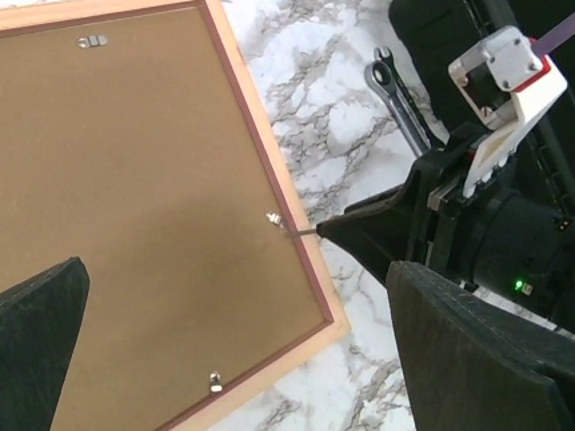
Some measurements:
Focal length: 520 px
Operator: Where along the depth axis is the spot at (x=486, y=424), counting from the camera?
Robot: About 90 mm from the camera.
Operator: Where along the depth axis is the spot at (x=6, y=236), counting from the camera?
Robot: About 338 mm from the camera.
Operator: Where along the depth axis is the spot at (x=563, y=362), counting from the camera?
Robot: About 79 mm from the camera.
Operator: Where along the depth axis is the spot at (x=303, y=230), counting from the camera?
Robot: About 472 mm from the camera.
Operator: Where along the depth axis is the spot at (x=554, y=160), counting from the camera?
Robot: About 536 mm from the camera.
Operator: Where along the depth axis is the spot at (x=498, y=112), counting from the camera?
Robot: About 257 mm from the camera.
